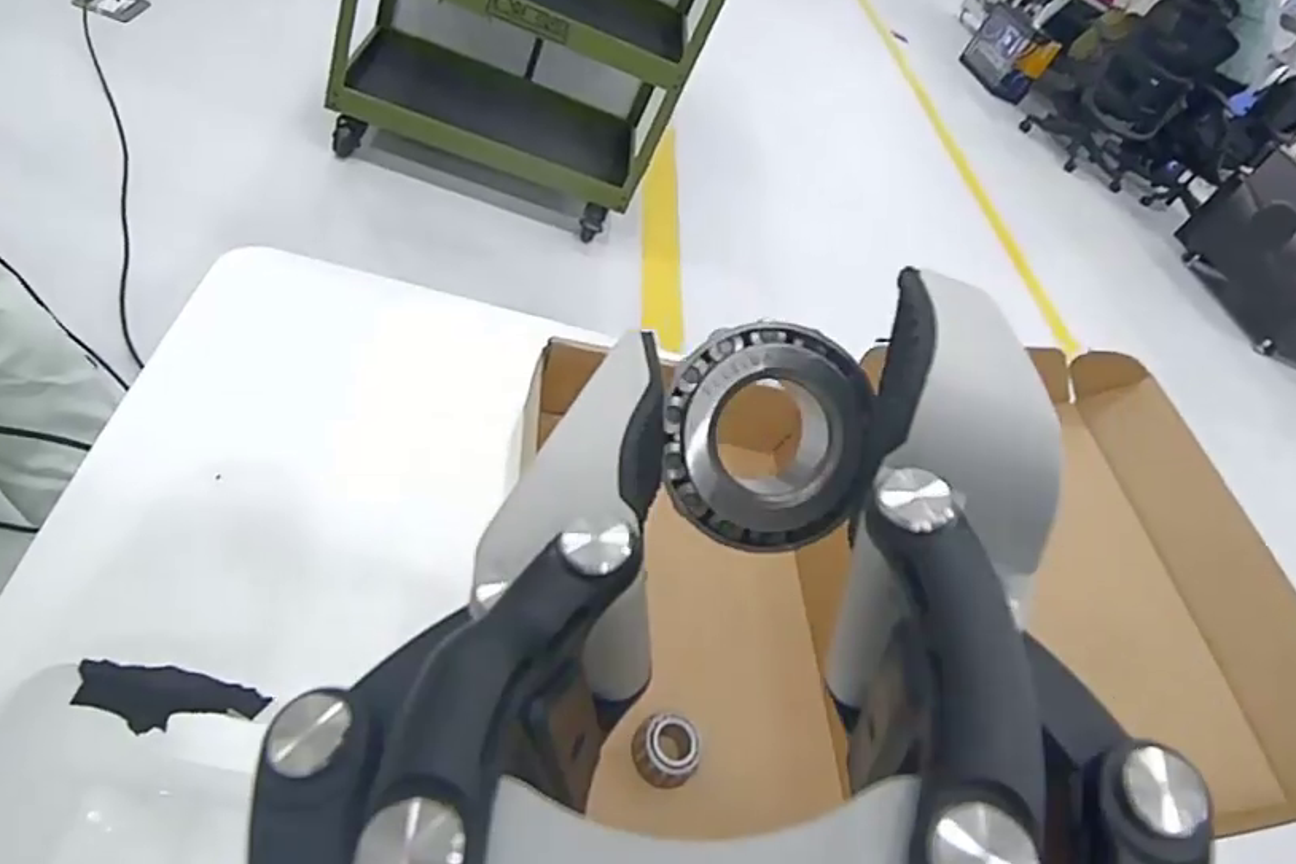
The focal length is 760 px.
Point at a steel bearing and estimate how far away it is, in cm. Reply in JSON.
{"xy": [788, 509], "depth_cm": 12.2}
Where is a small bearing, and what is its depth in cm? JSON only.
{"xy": [667, 743], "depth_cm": 41.6}
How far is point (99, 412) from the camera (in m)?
0.64
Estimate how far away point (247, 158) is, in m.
1.42
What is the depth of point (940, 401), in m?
0.10
